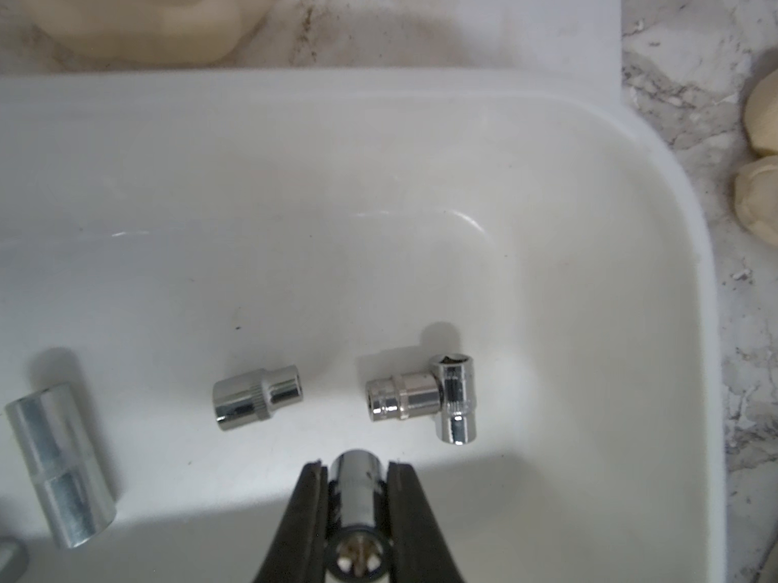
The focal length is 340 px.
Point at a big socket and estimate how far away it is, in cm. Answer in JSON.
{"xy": [61, 464], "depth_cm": 11.1}
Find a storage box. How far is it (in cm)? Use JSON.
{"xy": [336, 292], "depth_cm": 13.2}
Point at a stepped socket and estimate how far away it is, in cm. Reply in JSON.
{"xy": [258, 399], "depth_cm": 11.9}
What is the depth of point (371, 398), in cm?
12.6
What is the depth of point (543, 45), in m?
0.13
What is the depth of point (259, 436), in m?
0.13
